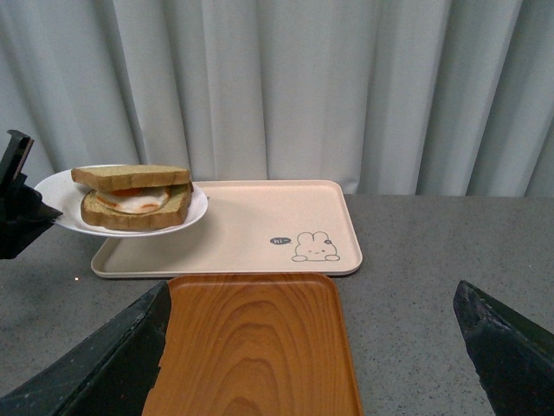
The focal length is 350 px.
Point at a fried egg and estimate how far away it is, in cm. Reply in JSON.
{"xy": [137, 199], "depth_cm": 44.2}
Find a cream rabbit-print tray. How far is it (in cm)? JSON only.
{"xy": [260, 225], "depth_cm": 56.2}
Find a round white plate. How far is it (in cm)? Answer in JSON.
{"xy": [62, 194], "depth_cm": 45.3}
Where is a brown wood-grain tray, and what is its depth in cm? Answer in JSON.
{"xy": [256, 342], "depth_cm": 36.8}
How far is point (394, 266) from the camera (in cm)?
47.6
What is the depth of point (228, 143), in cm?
61.6
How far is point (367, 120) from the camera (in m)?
0.605
